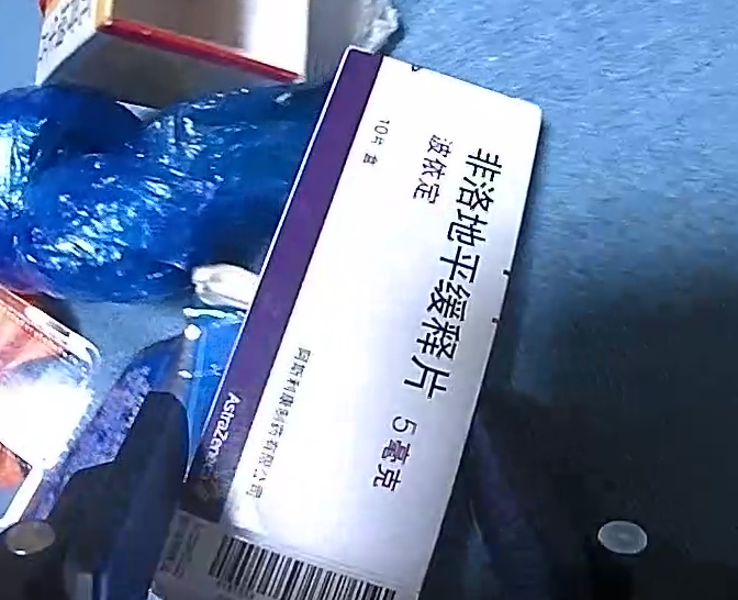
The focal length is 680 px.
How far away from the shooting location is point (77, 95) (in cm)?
15.1

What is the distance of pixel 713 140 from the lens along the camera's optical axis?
131 mm

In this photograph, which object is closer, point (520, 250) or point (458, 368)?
point (458, 368)

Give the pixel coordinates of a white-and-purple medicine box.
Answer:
(394, 290)

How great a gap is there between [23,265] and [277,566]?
101 millimetres

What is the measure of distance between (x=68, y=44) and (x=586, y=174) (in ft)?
0.395

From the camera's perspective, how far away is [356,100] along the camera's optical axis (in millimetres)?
143

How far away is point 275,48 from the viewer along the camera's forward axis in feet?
0.483

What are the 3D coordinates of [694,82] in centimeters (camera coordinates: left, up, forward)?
(-7.6, 4.7, 13.7)

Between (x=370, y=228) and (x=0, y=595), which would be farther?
(x=370, y=228)

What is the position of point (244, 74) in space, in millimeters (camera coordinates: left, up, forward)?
(28, 50, 143)

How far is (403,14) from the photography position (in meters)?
0.188

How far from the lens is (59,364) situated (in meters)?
0.194

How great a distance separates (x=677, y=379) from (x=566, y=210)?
4.5 centimetres

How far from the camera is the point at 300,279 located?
0.423 ft

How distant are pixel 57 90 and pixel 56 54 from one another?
0.012 metres

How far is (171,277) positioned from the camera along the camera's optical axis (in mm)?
152

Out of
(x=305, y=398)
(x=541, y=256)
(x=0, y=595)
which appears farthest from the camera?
(x=541, y=256)
